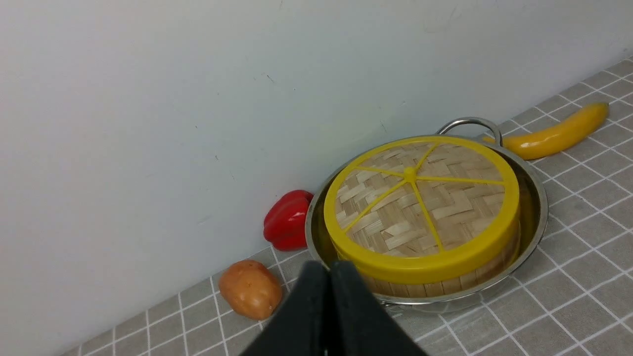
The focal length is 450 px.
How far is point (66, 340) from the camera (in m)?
0.600
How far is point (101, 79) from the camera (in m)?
0.454
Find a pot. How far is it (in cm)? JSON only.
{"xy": [451, 302], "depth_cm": 43.2}
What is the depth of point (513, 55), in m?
0.658
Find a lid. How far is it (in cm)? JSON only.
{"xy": [421, 208], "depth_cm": 47.0}
